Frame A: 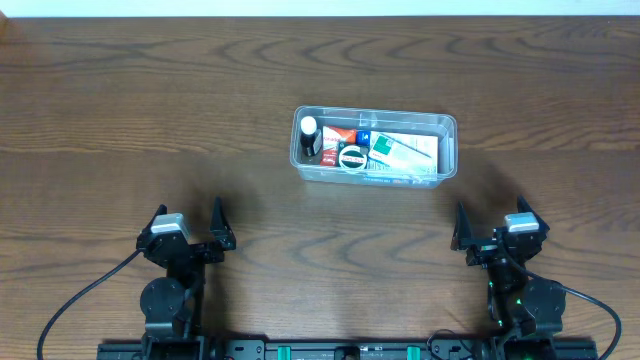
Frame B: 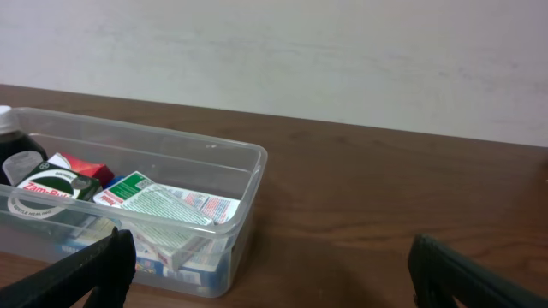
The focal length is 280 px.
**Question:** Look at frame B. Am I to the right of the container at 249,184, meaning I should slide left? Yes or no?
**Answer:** Yes.

